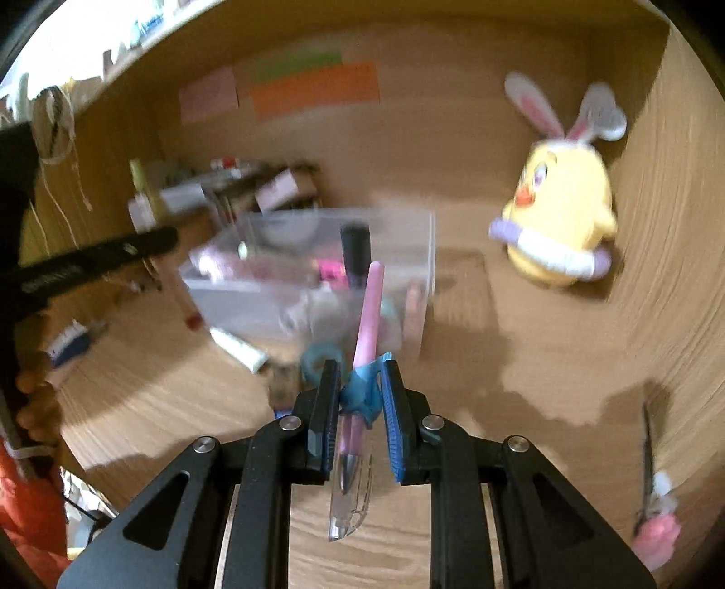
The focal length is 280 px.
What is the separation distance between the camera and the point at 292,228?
358mm

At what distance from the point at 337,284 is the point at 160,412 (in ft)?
0.800

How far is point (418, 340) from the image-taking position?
8.66 inches

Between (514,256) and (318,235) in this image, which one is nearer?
(514,256)

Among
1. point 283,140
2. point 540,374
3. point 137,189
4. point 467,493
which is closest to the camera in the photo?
point 467,493

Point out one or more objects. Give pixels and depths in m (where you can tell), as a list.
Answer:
- blue bow (362, 394): 0.108 m
- red-tipped tube (193, 317)
- white tube (238, 349): 0.253 m

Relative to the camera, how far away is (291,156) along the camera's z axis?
405mm

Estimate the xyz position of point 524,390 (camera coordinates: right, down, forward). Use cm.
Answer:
(13.9, 7.4, 19.5)

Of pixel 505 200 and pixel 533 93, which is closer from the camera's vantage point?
pixel 533 93

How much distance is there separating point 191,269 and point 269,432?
26.2cm

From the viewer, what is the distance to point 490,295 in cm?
29.4

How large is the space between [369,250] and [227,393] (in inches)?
7.26

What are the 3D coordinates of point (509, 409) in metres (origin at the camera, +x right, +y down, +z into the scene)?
(0.119, 0.085, 0.185)

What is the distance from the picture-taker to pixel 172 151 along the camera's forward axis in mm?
431

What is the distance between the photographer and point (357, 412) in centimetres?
10.4

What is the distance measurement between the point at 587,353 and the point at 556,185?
174mm

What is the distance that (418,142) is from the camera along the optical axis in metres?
0.350

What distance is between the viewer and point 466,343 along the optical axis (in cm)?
24.6
